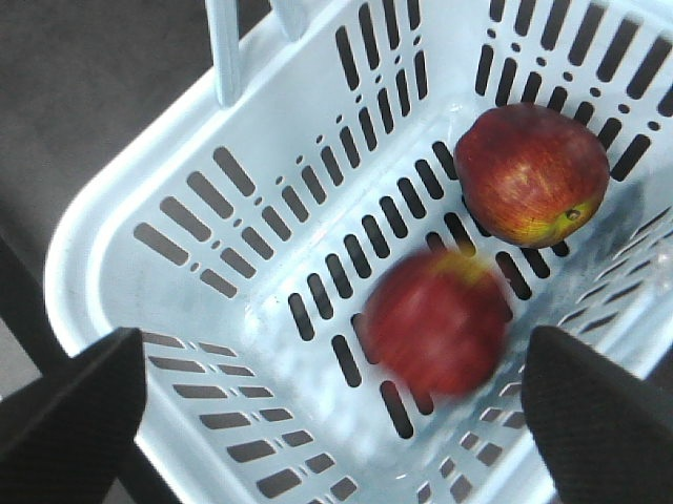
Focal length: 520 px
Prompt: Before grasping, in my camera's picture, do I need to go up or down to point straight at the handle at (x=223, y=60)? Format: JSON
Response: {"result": "up"}

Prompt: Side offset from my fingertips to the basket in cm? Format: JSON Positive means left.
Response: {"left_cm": 5.3}

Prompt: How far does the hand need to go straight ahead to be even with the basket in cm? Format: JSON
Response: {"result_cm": 16.8}

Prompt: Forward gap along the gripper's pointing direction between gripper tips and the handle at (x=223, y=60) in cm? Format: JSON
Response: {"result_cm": 11.2}

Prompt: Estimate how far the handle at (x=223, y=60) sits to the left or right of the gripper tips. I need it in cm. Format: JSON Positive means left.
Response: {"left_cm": 4.4}

